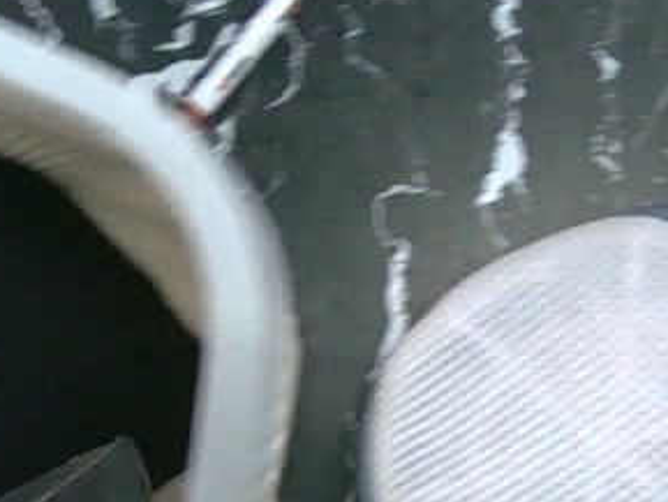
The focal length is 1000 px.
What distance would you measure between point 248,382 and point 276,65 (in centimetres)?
22.3

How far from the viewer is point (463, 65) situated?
36.7 centimetres

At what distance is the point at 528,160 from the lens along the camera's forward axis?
362mm

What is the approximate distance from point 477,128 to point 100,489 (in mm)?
257

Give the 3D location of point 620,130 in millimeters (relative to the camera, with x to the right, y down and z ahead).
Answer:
(105, -44, 360)

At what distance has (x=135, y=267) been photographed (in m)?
0.326

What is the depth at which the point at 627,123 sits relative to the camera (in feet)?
1.181

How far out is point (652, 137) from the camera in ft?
1.177

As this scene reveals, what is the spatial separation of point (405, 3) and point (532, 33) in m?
0.047

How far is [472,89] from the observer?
14.41 inches

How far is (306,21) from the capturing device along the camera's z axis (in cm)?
37.4

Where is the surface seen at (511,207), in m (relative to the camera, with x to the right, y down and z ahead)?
(0.065, -0.016, 0.360)

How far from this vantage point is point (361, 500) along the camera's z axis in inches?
13.87

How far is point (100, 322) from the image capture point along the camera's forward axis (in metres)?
0.318

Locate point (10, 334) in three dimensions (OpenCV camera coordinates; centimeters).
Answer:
(-9.6, 2.6, 31.1)
